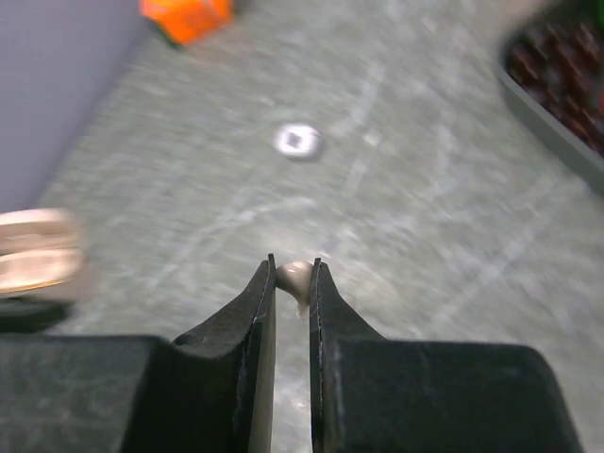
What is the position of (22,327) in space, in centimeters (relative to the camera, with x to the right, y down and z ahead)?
(-15.1, 5.4, 19.4)

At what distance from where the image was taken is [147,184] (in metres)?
0.567

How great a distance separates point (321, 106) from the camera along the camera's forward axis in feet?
1.706

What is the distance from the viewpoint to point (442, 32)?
1.650ft

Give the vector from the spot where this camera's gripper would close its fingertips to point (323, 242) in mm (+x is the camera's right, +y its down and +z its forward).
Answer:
(23, 3, 300)

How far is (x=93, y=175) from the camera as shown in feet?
2.008

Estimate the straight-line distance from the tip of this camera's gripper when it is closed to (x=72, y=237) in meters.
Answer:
0.126

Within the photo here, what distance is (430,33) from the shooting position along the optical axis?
1.668ft

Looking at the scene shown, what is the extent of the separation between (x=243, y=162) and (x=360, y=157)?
0.168m

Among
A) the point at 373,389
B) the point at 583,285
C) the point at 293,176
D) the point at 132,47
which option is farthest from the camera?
the point at 132,47

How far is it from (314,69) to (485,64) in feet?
0.761

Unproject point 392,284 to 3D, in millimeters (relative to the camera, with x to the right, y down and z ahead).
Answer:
(91, 66, 407)

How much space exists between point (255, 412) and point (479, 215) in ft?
1.297

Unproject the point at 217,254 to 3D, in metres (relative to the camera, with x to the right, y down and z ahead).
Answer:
(-0.120, 0.039, 0.487)

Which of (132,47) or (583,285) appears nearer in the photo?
(583,285)

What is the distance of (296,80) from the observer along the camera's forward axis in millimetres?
550

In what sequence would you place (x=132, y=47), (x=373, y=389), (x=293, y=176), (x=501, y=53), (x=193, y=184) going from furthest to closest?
(x=132, y=47)
(x=193, y=184)
(x=293, y=176)
(x=501, y=53)
(x=373, y=389)

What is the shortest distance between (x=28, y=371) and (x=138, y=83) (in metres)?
0.739

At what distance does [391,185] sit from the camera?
448 millimetres

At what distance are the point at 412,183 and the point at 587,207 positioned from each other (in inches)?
6.95

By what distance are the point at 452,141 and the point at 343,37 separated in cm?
24.2

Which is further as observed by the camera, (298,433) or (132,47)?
(132,47)

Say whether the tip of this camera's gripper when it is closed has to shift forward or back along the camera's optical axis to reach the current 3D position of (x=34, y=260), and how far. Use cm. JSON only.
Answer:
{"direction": "forward", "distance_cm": 3.8}

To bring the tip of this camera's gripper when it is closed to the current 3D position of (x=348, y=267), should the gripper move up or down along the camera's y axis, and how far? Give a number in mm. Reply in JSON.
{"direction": "down", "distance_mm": 31}

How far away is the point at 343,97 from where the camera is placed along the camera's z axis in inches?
20.23

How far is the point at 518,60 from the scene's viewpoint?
401mm

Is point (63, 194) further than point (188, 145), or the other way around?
point (63, 194)
